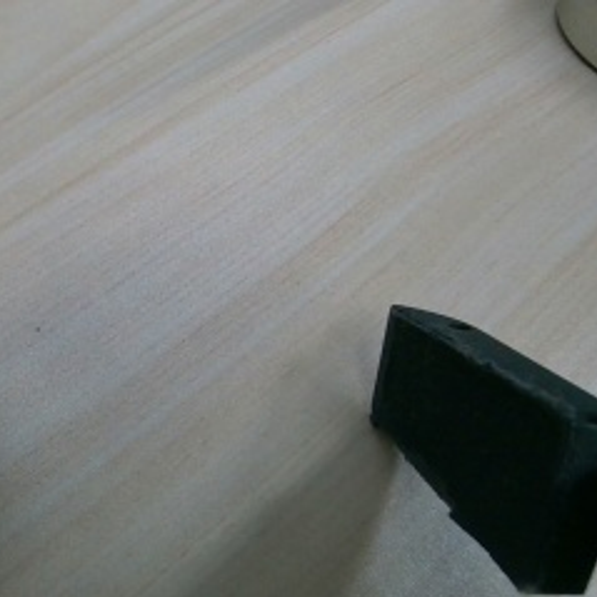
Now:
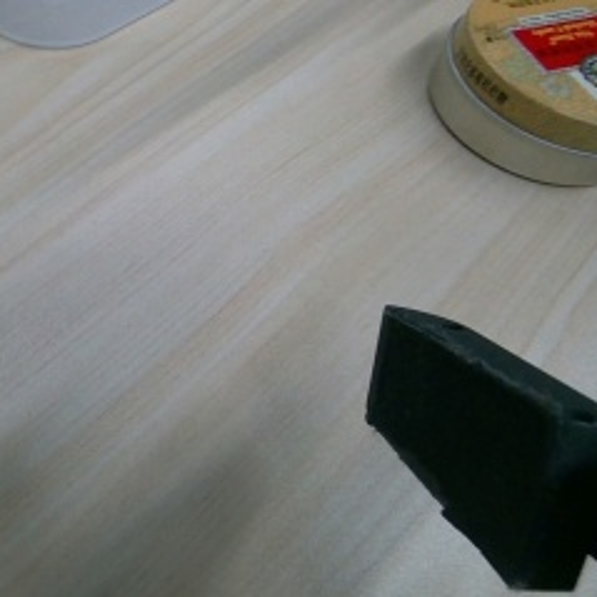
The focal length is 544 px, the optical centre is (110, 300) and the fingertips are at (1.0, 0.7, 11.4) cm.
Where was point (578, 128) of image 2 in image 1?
out of view
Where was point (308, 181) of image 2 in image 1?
[417, 108]
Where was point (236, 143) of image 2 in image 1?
[333, 66]
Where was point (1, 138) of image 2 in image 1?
[70, 55]
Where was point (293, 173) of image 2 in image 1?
[399, 99]
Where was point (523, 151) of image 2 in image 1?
out of view
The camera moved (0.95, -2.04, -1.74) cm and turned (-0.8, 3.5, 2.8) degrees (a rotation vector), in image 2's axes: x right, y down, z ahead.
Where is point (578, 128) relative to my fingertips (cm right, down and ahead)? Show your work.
Match in image 1: out of view, so can't triangulate
Depth by eye ≈ 14.7 cm
Right of the camera ≈ 12.8 cm
Down from the camera ≈ -4.7 cm
From the fingertips = (right, down, depth) - fingertips = (12.8, -4.7, 14.7) - (1.0, 0.7, 11.4) = (11.8, -5.4, 3.3) cm
Is that point where the fingertips would close? no
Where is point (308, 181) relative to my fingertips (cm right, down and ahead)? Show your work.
Match in image 1: (417, 108)
Lens distortion: small
Corrected for the turn = (417, 108) rotated by (0.8, -3.5, -2.8) degrees = (367, 92)
Parallax in y = 92 - 181 = -89 px
Pixels from centre = 92 - 300 = -208 px
Depth = (focal length · move down - pixels from centre · move ahead) / parallax = (544 · (-2.04) - (-208) · (-1.74)) / (-89) = (-1109.76 - 361.92) / (-89) = -1471.68 / (-89) = 16.5 cm
Right of the camera = (x - centre x) · depth / focal length = (308 - 110) · 16.5 / 544 = 6.0 cm
Down from the camera = (y - centre y) · depth / focal length = (181 - 300) · 16.5 / 544 = -3.6 cm
From the fingertips = (right, down, depth) - fingertips = (6.0, -3.6, 16.5) - (1.0, 0.7, 11.4) = (5.0, -4.3, 5.1) cm
Is that point where the fingertips would close? no
